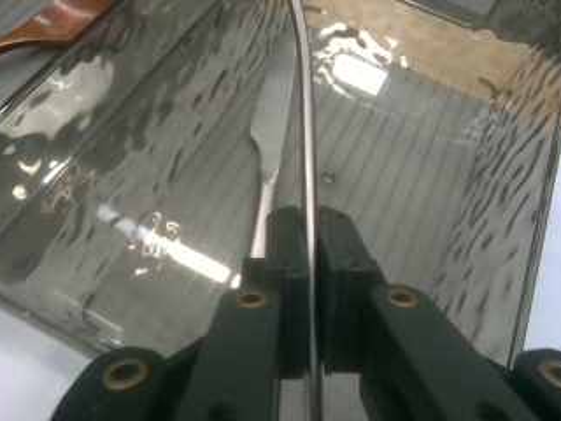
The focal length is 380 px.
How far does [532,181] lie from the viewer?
0.15 metres

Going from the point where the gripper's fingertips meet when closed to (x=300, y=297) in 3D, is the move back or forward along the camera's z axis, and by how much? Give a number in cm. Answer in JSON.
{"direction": "back", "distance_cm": 3.4}

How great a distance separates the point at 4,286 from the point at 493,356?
15.2cm

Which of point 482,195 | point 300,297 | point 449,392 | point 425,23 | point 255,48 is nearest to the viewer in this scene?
point 449,392

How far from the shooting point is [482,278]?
0.504ft

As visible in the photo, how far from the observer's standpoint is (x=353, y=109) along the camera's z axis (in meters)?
0.24

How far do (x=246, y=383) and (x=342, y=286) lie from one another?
32mm

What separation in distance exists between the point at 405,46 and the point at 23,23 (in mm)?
244

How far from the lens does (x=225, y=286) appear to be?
186 mm

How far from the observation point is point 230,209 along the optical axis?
0.20m

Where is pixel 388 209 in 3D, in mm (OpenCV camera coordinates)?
(60, 0, 214)

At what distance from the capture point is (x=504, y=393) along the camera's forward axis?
2.01 inches

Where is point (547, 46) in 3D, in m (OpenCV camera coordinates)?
(0.147, -0.090, 0.212)

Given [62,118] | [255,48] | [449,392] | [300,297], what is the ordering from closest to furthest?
[449,392] < [300,297] < [62,118] < [255,48]

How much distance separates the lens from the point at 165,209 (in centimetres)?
19.8

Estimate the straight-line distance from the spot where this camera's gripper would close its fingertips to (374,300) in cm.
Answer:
4.3

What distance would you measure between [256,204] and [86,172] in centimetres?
9.2

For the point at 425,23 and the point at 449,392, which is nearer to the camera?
the point at 449,392

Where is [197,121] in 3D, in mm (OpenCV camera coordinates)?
(-44, -46, 199)

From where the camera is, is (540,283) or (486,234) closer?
(486,234)

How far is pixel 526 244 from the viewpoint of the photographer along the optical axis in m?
0.13

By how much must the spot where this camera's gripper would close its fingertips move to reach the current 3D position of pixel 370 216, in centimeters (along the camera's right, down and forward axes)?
(4.4, -0.5, 9.8)

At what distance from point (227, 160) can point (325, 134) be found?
0.06 meters

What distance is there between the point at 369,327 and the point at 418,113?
0.20m

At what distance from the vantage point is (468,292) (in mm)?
159

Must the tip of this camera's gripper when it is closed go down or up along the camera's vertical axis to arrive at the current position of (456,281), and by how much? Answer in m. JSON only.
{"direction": "down", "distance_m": 0.024}

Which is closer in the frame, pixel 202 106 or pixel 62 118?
pixel 62 118
